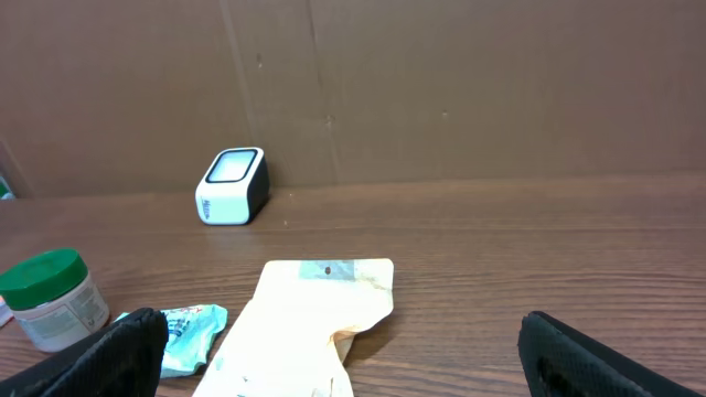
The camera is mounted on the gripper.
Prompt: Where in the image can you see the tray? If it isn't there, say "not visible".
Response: not visible

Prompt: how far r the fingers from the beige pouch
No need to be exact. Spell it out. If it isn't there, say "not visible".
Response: Two hundred forty-six millimetres

